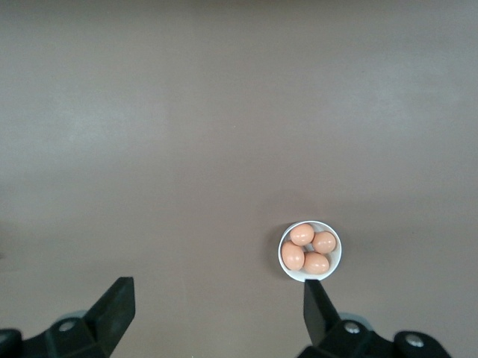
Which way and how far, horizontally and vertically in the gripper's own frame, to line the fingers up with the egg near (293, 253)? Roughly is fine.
right 11 centimeters, down 12 centimeters
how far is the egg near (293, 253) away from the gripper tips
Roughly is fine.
roughly 39 centimeters
